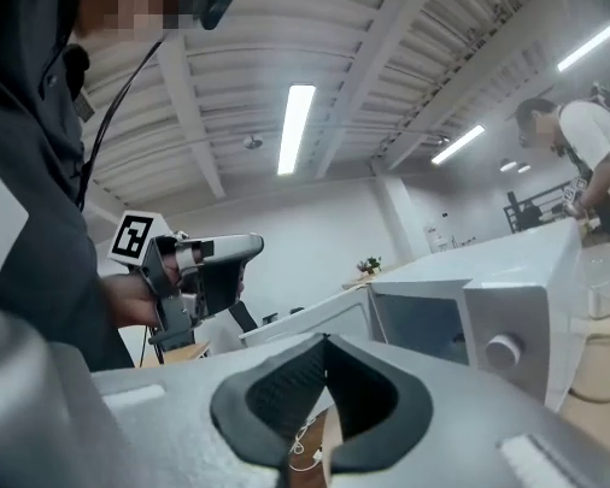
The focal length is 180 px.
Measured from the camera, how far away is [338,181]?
3.205m

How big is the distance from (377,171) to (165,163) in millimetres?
3496

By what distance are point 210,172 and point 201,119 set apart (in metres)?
0.668

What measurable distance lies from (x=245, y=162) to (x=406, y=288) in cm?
281.1

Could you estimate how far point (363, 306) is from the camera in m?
0.460

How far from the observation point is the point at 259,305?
2599mm

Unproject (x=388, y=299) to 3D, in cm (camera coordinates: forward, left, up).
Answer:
(46.8, -23.4, -15.7)

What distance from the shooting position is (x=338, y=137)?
2177mm

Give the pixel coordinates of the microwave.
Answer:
(502, 318)

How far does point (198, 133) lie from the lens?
1515 millimetres

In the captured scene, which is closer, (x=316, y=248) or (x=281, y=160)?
(x=281, y=160)

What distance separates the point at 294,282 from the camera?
276.2cm

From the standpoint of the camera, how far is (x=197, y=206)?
8.690ft

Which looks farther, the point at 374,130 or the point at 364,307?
the point at 374,130

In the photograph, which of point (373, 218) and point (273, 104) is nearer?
point (273, 104)

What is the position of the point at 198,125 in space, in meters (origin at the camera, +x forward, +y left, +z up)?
(1.451, 1.023, 1.105)

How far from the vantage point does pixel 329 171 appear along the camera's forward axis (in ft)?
10.513

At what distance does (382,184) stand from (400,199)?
45.8cm
